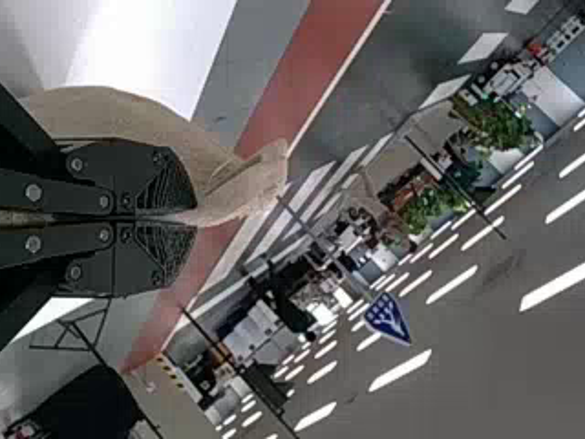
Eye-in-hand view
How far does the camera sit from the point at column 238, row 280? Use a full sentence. The camera is separated from the point at column 238, row 280 by 278.3 inches.
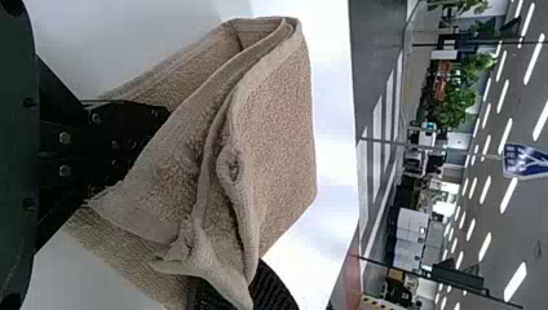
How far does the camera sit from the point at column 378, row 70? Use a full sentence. The camera is separated from the point at column 378, row 70 by 132.1 inches.
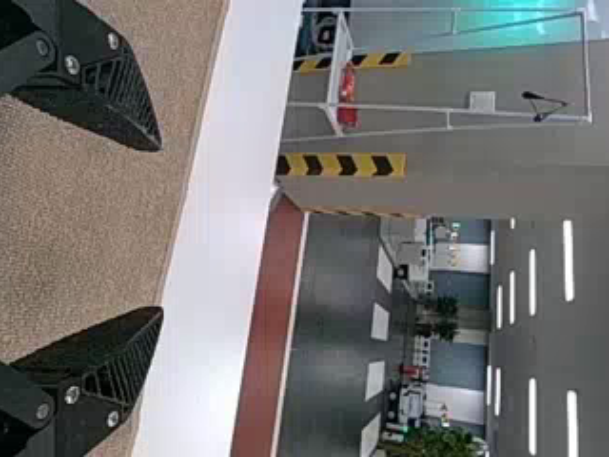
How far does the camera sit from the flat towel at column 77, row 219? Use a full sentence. The camera is separated from the flat towel at column 77, row 219 by 10.2 inches.
